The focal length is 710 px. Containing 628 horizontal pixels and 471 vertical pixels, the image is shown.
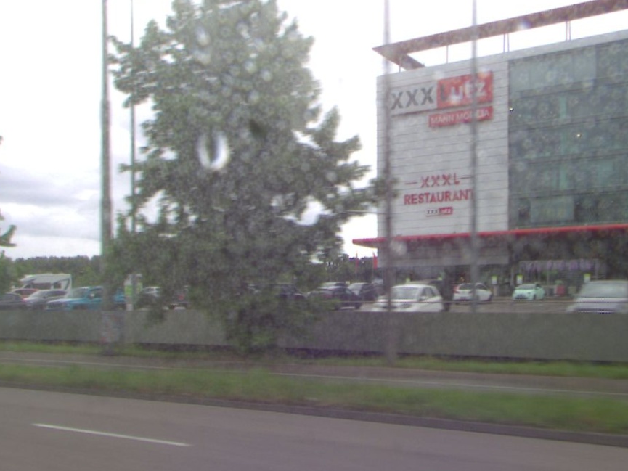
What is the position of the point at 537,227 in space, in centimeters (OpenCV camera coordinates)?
(2300, -77, 7292)

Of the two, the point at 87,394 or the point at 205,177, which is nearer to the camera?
the point at 87,394

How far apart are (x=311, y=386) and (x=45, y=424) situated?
155 inches

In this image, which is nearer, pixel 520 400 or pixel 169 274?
pixel 520 400

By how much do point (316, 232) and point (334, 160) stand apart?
7.96ft

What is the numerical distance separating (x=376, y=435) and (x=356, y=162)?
1226 cm

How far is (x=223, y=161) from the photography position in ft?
59.4

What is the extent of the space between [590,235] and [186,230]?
5532 centimetres

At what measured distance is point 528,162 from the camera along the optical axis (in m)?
74.1

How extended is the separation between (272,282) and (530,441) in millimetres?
11223

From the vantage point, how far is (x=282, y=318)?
18.9m

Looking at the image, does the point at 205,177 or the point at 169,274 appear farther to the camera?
the point at 205,177

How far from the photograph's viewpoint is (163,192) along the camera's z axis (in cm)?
1848

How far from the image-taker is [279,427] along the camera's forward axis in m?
9.34

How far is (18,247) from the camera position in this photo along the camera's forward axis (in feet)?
97.8

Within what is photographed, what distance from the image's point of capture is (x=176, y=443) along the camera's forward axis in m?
8.32

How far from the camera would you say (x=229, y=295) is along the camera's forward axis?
21247mm

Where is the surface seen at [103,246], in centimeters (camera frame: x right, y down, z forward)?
(-593, 33, 2040)

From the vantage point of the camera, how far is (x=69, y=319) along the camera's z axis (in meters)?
31.6

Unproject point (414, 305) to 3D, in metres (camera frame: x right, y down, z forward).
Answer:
(3.47, 2.31, 24.36)

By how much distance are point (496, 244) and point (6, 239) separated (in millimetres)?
55521

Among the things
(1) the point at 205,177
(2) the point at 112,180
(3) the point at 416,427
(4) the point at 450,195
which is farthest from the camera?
(4) the point at 450,195

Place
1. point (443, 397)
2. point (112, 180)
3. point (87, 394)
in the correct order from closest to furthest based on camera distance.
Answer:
point (443, 397) < point (87, 394) < point (112, 180)
